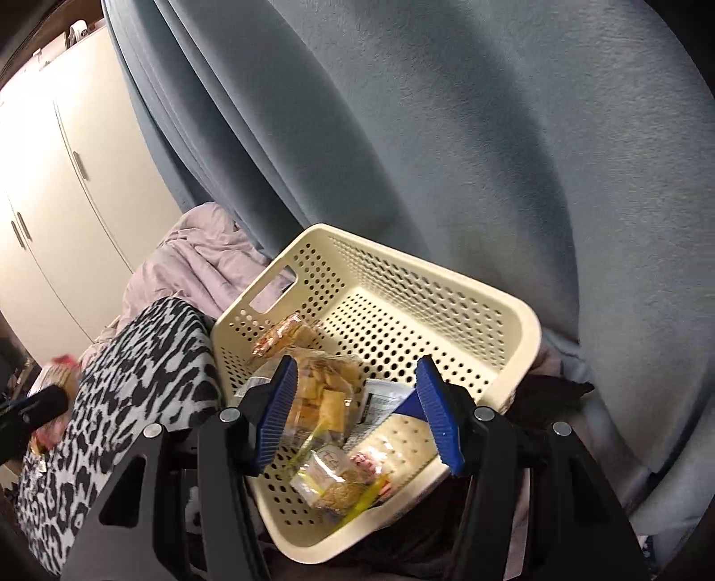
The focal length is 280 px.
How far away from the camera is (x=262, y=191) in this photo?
38.6 centimetres

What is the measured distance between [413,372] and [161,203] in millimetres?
1351

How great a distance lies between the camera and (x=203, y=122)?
0.305 metres

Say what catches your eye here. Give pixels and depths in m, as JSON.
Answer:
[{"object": "yellow-edged snack packet", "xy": [335, 482], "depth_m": 0.133}, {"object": "blue-grey curtain", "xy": [447, 133], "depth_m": 0.151}, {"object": "basket", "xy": [452, 313], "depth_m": 0.198}]

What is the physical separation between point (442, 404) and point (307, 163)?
0.963 ft

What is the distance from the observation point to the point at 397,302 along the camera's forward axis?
0.956 feet

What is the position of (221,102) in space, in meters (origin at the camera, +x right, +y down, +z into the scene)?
(-0.173, -0.247, 0.261)

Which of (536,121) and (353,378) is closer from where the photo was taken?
(536,121)

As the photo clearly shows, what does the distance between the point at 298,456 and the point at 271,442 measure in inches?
4.55

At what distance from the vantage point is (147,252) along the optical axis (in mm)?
1051

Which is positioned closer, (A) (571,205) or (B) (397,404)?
(A) (571,205)

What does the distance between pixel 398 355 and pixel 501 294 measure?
0.511 feet

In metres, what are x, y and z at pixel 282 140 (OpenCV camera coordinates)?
(-0.083, -0.175, 0.271)

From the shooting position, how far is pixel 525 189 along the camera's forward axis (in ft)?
0.490

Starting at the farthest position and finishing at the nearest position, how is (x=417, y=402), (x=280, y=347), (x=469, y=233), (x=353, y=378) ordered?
(x=280, y=347)
(x=353, y=378)
(x=469, y=233)
(x=417, y=402)

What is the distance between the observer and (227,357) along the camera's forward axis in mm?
282

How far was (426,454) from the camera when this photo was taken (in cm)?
15.1

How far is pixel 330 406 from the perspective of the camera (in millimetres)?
196
